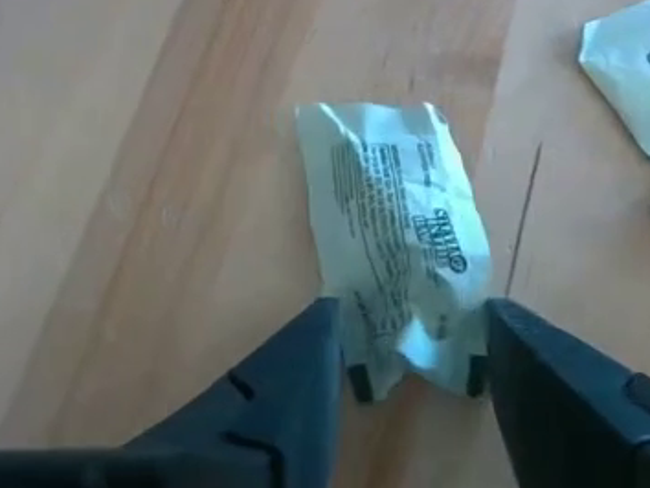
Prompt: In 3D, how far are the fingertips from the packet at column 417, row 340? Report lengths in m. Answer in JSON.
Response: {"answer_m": 0.008}

